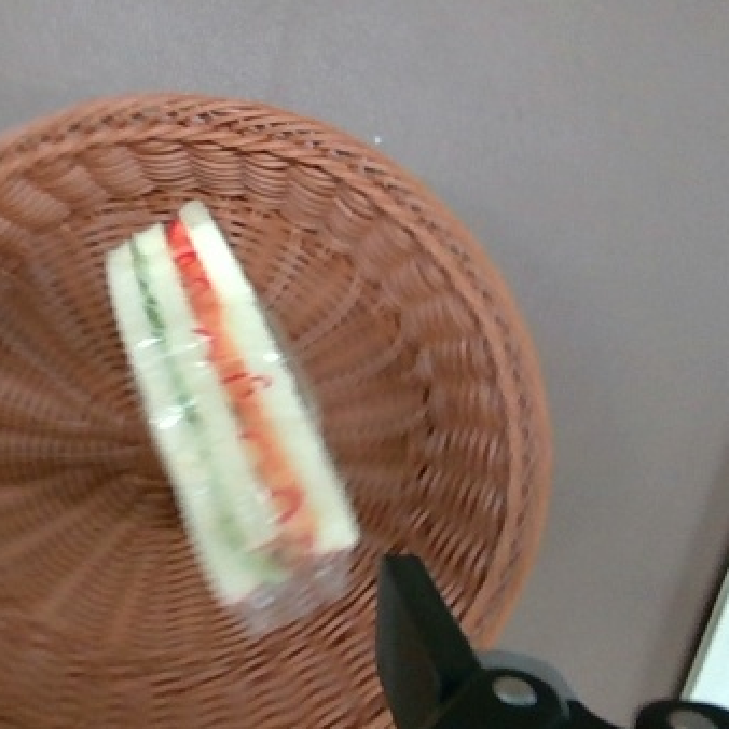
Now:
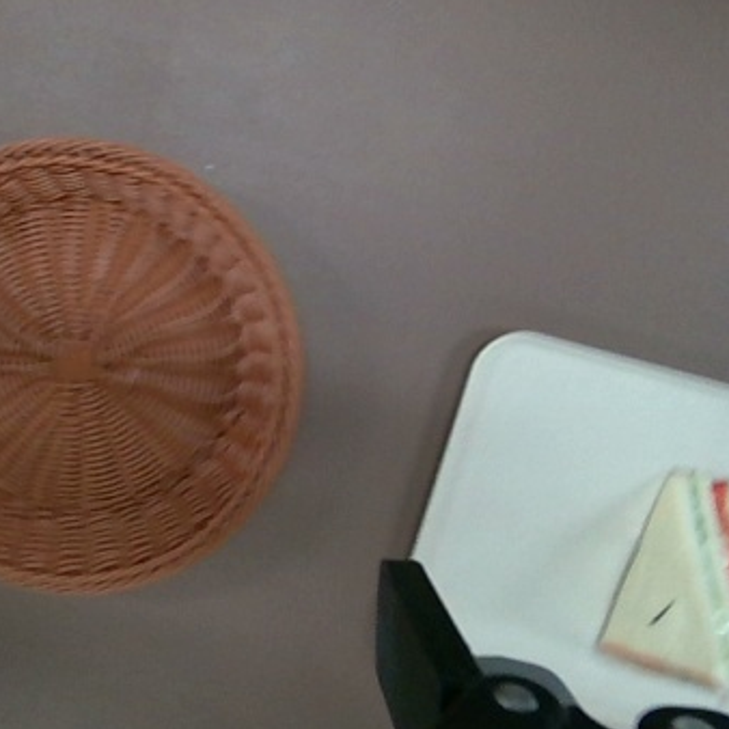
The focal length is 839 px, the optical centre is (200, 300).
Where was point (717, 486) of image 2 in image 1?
out of view
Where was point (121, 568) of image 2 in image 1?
out of view
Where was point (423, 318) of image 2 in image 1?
[703, 364]
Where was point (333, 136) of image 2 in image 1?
[570, 88]
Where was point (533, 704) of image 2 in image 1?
on the gripper
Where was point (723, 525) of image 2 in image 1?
out of view
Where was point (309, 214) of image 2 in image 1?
[531, 210]
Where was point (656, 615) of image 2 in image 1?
out of view
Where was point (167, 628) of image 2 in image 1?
out of view
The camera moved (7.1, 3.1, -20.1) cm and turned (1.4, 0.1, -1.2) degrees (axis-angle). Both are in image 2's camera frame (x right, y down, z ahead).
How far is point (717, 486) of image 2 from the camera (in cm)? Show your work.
In image 1: out of view, so can't triangulate
Depth by eye ≈ 57.7 cm
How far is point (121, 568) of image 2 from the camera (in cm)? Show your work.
In image 1: out of view, so can't triangulate
Depth by eye ≈ 54.6 cm
